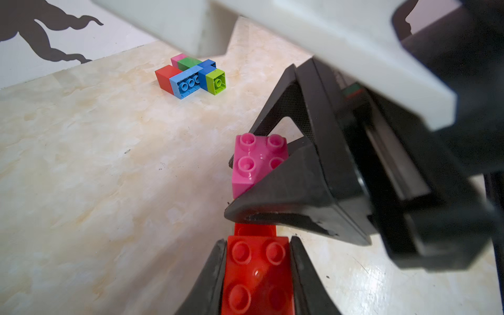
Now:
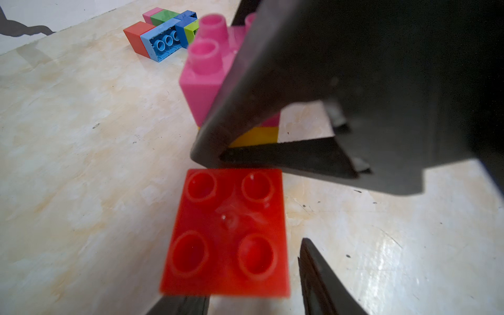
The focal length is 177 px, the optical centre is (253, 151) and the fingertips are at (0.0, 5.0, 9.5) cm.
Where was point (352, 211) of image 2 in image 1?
[333, 242]
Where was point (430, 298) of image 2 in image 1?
[386, 313]
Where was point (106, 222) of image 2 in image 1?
[136, 236]
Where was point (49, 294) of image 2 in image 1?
[90, 293]
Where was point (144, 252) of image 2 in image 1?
[168, 263]
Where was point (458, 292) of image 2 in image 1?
[406, 309]
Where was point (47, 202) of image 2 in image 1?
[87, 215]
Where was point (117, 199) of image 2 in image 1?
[145, 217]
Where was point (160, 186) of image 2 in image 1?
[182, 208]
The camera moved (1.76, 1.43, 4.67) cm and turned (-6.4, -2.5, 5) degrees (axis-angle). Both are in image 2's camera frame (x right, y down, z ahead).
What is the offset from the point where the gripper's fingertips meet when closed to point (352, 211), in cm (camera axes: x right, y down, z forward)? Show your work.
Same point in image 1: (333, 242)
Lens distortion: small
Without the rotation = (333, 242) rotated by (6.4, 2.5, -5) degrees = (345, 213)
Parallax in x = 345 - 352 = -7 px, too small to triangulate
Estimated depth ≈ 14.4 cm
Right of the camera ≈ 8.1 cm
Down from the camera ≈ 4.7 cm
Offset = (right, down, depth) - fingertips = (8.1, 4.7, 14.4) - (0.0, 5.0, 9.5) = (8.1, -0.3, 4.9) cm
Between the fingers? no
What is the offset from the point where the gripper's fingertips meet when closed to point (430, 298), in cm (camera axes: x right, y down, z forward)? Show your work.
Same point in image 1: (386, 313)
Lens distortion: small
Without the rotation = (386, 313) rotated by (6.4, 2.5, -5) degrees = (398, 273)
Parallax in x = 398 - 430 = -32 px
Pixels from centre = 398 - 253 = 145 px
Depth = (focal length × move right - pixels from centre × move ahead) / parallax = (177 × 1.76 - 145 × 4.67) / (-32) = (311.52 - 677.15) / (-32) = -365.63 / (-32) = 11.4 cm
Right of the camera ≈ 11.4 cm
Down from the camera ≈ 8.9 cm
Offset = (right, down, depth) - fingertips = (11.4, 8.9, 11.4) - (0.0, 5.0, 9.5) = (11.4, 3.9, 1.9) cm
Between the fingers? no
